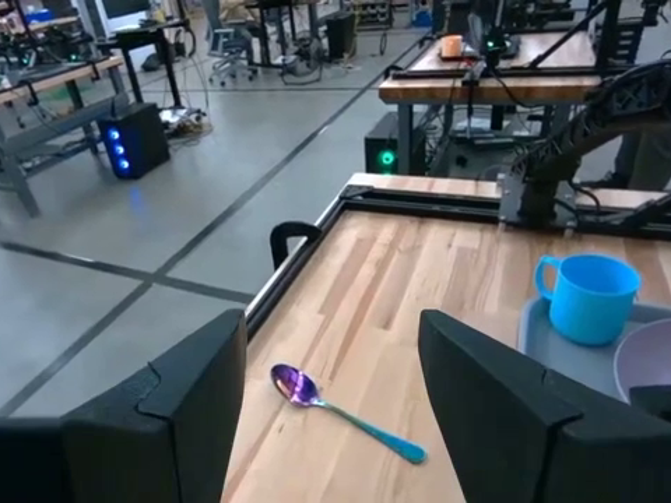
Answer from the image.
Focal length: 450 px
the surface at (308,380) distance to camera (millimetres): 562
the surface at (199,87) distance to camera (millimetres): 5358
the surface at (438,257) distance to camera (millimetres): 800
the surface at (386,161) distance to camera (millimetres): 2322
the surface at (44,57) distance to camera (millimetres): 3069
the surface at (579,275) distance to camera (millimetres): 616
